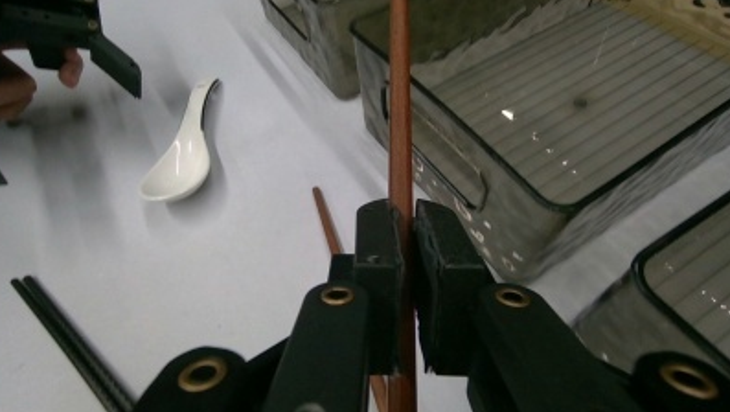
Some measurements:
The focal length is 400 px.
Pixel [216, 34] closer than pixel [65, 350]?
(a) Yes
(b) No
Answer: b
Please tell me the depth of pixel [596, 210] as seen from the camera.
(a) 160 mm
(b) 267 mm
(c) 96 mm
Answer: a
closest to cam between pixel [710, 107] and pixel [56, 363]?
(a) pixel [710, 107]
(b) pixel [56, 363]
Answer: b
Say the depth of pixel [513, 92].
(a) 281 mm
(b) 129 mm
Answer: a
Report the depth value at pixel [48, 291].
(a) 234 mm
(b) 503 mm
(c) 108 mm
Answer: a
Judging from the image, how far is pixel [513, 92] from pixel [56, 363]?
(a) 114 mm
(b) 191 mm
(c) 322 mm
Answer: c
